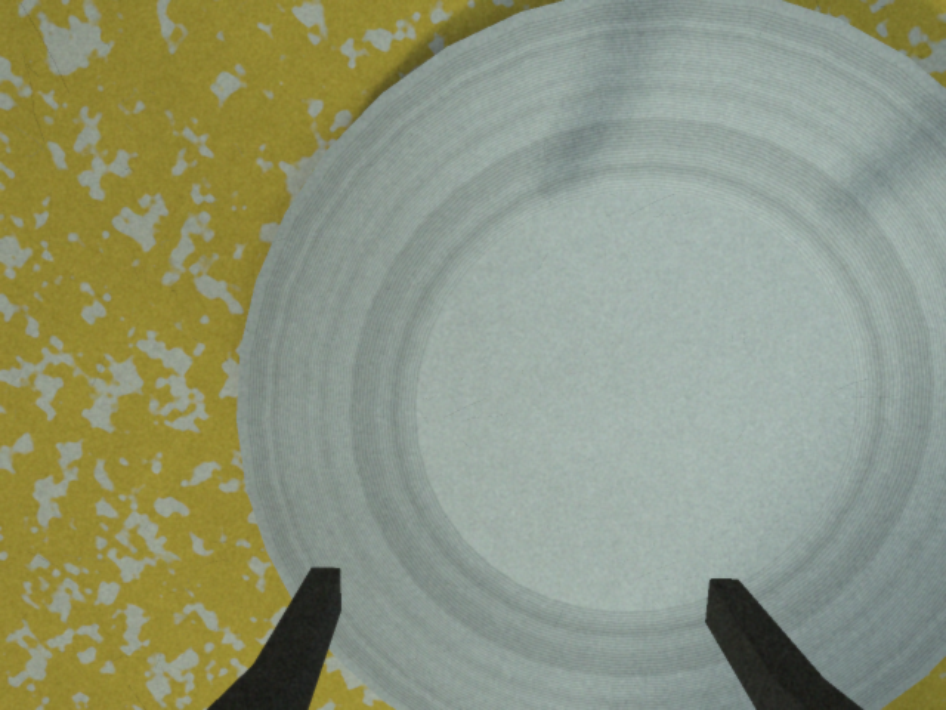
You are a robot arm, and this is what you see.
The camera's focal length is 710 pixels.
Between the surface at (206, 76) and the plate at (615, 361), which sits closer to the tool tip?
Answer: The plate.
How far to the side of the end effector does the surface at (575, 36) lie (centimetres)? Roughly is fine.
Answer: Right 2 cm.
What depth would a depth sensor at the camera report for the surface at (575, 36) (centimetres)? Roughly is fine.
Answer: 19 cm.
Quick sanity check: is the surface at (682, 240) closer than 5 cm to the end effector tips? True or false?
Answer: False.
